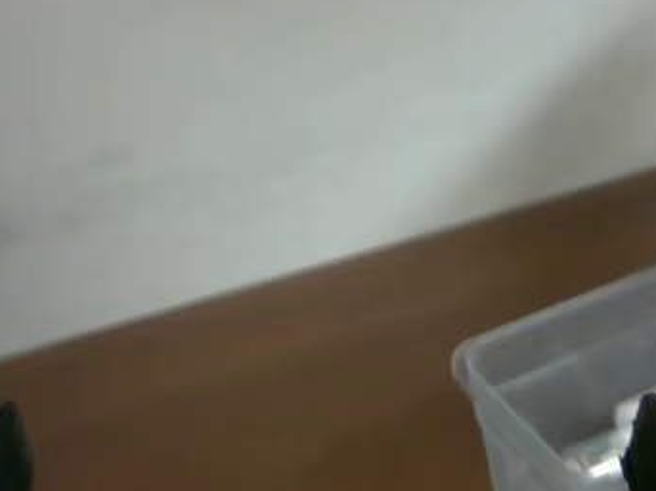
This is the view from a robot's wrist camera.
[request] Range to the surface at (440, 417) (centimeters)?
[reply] Around 43.0cm.
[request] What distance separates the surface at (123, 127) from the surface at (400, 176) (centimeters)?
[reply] Around 28.9cm.
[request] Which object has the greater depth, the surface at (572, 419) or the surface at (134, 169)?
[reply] The surface at (134, 169).
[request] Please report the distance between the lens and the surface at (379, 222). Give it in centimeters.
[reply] Around 68.5cm.
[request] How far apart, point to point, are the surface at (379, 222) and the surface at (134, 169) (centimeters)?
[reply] Around 26.3cm.
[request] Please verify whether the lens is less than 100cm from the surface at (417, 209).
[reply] Yes.
